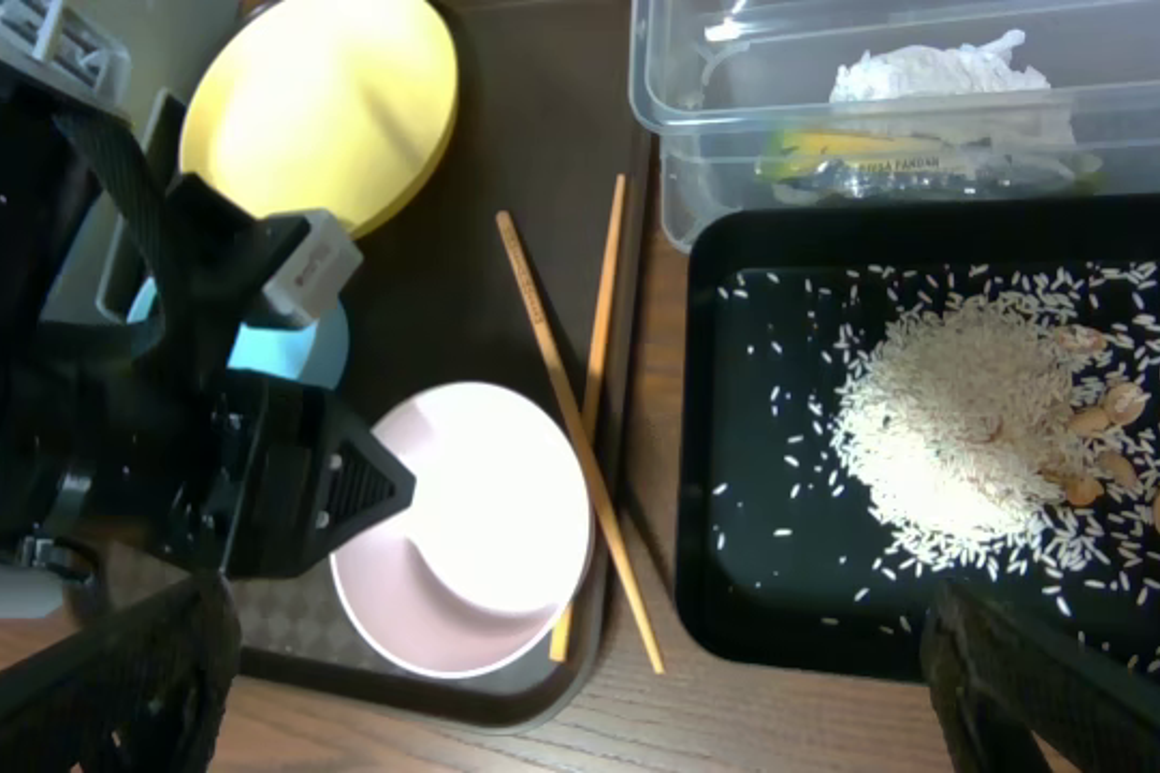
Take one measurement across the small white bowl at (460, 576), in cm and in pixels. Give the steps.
True size ≈ 12.0 cm
Opposite edges: (421, 674), (514, 393)
Size in pixels = √((514 - 421)² + (674 - 393)²) = 296 px
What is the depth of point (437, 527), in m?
0.337
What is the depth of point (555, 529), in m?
0.318
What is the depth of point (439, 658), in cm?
28.6
